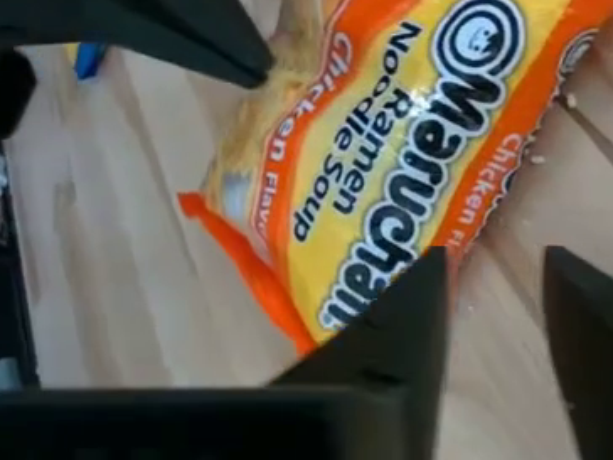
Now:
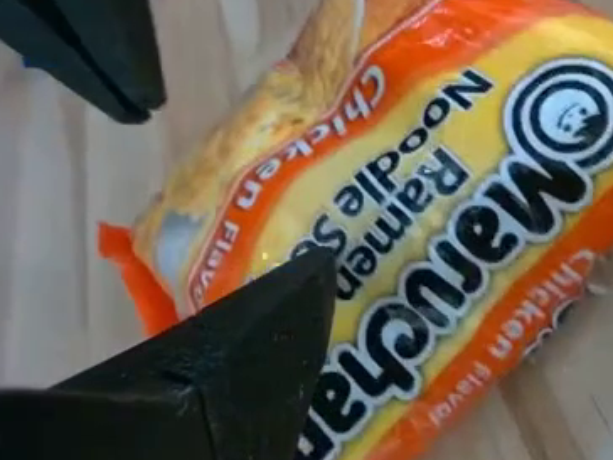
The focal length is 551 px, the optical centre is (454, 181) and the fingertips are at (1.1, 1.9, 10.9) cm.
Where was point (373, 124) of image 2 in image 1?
[352, 78]
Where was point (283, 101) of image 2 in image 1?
[284, 71]
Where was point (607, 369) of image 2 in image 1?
[557, 218]
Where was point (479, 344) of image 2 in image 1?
[451, 218]
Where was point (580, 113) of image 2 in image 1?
[484, 35]
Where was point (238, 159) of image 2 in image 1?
[263, 123]
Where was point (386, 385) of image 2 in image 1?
[394, 263]
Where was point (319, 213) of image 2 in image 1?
[326, 153]
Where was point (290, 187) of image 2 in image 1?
[305, 138]
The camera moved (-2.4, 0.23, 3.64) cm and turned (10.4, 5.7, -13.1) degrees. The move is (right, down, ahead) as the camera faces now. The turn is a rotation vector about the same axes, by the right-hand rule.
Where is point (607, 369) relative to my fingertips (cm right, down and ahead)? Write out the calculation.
Match in image 1: (557, 218)
Lens distortion: small
With the camera's turn undone = (557, 218) rotated by (-10.4, -5.7, 13.1) degrees = (481, 336)
Shift in x = 481 − 607 = -126 px
Pixels from centre = 481 − 454 = 27 px
Depth = (focal length × move right − pixels from centre × move ahead) / shift = (551 × (-2.4) − 27 × 3.64) / (-126) = (-1322.4 − 98.28) / (-126) = -1420.68 / (-126) = 11.3 cm
Right of the camera = (x − centre x) × depth / focal length = (607 − 454) × 11.3 / 551 = 3.1 cm
Down from the camera = (y − centre y) × depth / focal length = (369 − 181) × 11.3 / 551 = 3.9 cm
Offset = (right, down, depth) − fingertips = (3.1, 3.9, 11.3) − (1.1, 1.9, 10.9) = (2.0, 2.0, 0.4) cm
If I closed now, would that point be between the fingertips? no
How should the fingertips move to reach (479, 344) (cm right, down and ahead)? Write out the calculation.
Match in image 1: (451, 218)
Lens distortion: small
With the camera's turn undone = (451, 218) rotated by (-10.4, -5.7, 13.1) degrees = (375, 312)
Shift in x = 375 − 479 = -104 px
Pixels from centre = 375 − 454 = -79 px
Depth = (focal length × move right − pixels from centre × move ahead) / shift = (551 × (-2.4) − (-79) × 3.64) / (-104) = (-1322.4 − (-287.56)) / (-104) = -1034.84 / (-104) = 10.0 cm
Right of the camera = (x − centre x) × depth / focal length = (479 − 454) × 10.0 / 551 = 0.5 cm
Down from the camera = (y − centre y) × depth / focal length = (344 − 181) × 10.0 / 551 = 3.0 cm
Offset = (right, down, depth) − fingertips = (0.5, 3.0, 10.0) − (1.1, 1.9, 10.9) = (-0.6, 1.1, -0.9) cm
If I closed now, would that point be between the fingertips? yes
